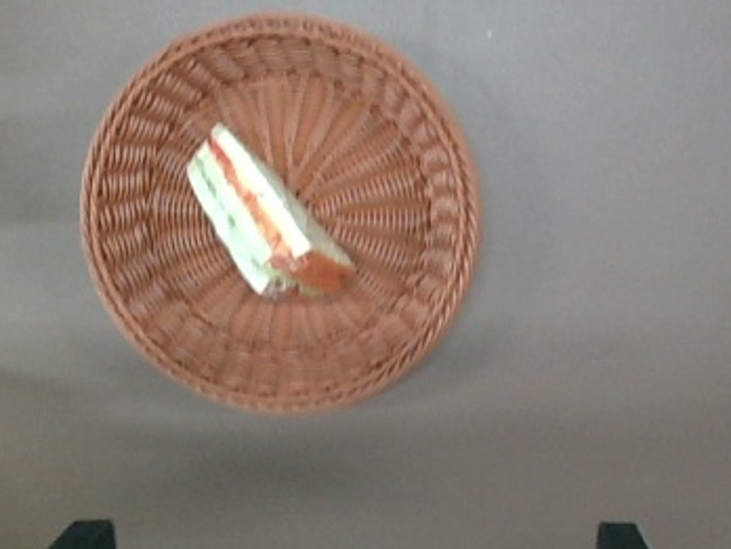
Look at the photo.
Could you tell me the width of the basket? 29.1 cm
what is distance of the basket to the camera 63.1 cm
